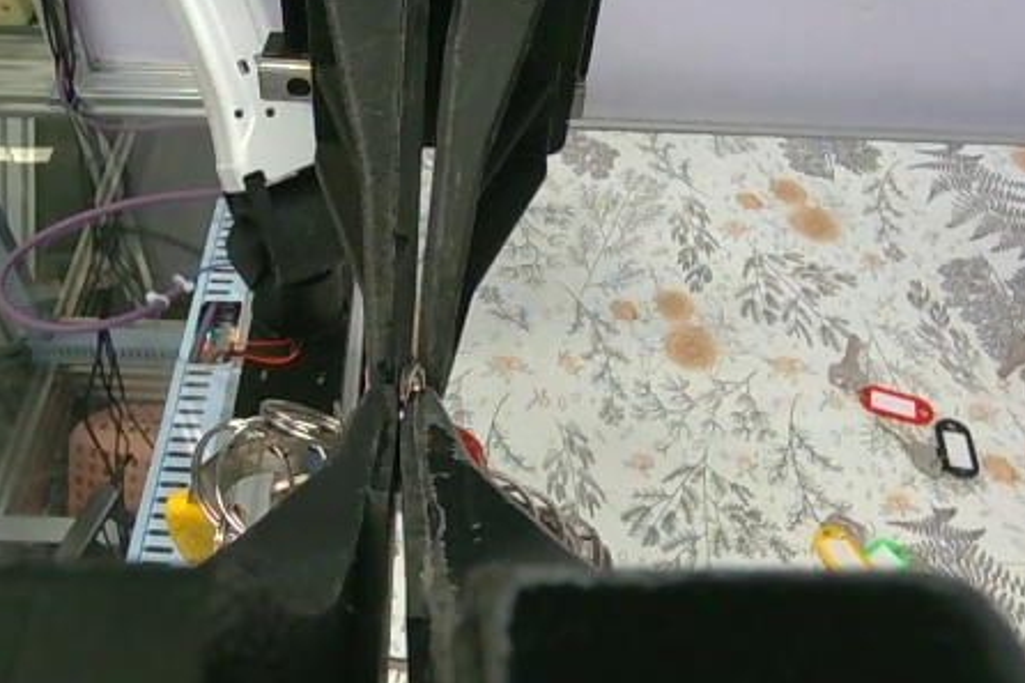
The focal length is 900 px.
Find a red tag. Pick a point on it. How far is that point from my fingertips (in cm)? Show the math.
Where the fingertips would meet: at (403, 406), depth ≈ 14.9 cm
Red tag: at (888, 403), depth ≈ 61.4 cm
Ahead = object depth - fingertip depth = 61.4 - 14.9 = 46.5 cm
Right of the fingertips ≈ 33.1 cm
Down from the fingertips ≈ 5.7 cm
Distance = √(ahead² + right² + down²) = √(46.5² + 33.1² + 5.7²) = 57.4 cm
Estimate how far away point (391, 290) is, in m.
0.164
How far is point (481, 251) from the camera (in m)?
0.196
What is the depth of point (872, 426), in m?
0.605
